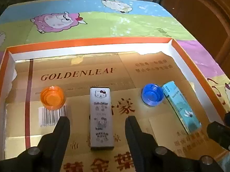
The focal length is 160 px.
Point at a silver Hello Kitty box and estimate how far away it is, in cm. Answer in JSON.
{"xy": [101, 110], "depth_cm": 18.2}
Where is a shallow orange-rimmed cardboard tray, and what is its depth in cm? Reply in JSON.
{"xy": [90, 40], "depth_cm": 25.0}
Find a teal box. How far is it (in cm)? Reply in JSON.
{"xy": [180, 105], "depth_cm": 19.7}
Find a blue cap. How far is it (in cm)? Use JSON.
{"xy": [152, 95], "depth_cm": 21.0}
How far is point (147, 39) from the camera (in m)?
0.273
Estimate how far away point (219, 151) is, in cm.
16.2
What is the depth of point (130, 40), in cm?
26.6
